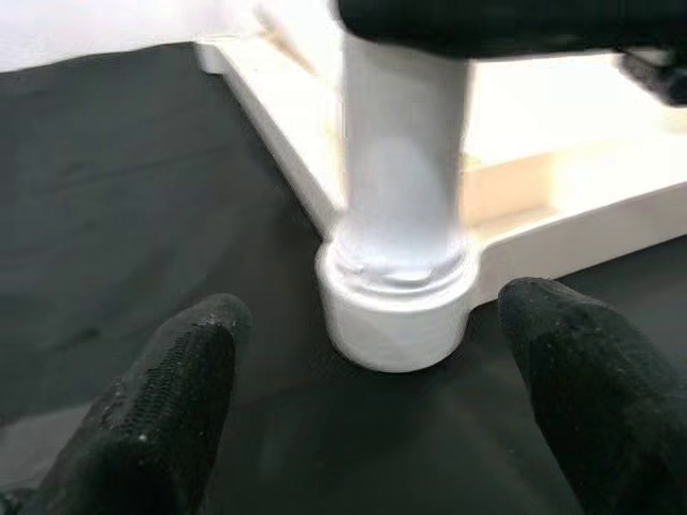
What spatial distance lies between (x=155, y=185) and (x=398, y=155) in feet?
0.77

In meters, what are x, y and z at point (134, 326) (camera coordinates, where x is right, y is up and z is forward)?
(-0.097, -0.032, 0.198)

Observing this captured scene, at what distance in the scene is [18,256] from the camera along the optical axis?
0.800 ft

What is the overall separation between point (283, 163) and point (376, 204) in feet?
0.52

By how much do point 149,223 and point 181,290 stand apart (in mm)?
71

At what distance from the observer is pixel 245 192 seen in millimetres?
284

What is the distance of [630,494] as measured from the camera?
6.1 centimetres

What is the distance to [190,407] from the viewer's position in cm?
6.9

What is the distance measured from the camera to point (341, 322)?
159mm

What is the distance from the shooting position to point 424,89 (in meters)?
0.10

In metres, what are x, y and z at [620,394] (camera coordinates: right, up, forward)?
(0.039, -0.020, 0.062)

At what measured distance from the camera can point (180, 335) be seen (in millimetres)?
76

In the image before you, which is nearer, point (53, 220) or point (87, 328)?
point (87, 328)

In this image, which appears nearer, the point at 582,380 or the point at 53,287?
the point at 582,380

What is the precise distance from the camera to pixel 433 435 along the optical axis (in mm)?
147

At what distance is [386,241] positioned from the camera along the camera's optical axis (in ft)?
0.45

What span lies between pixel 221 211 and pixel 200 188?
0.04 meters

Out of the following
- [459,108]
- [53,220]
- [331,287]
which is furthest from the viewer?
[53,220]

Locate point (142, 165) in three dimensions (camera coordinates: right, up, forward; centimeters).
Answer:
(-15.1, 6.7, 32.1)

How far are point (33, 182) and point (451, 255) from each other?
31.2 centimetres

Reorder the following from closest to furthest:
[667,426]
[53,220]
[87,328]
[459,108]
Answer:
[667,426] → [459,108] → [87,328] → [53,220]

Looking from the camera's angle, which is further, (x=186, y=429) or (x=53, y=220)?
(x=53, y=220)

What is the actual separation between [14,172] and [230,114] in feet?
0.55
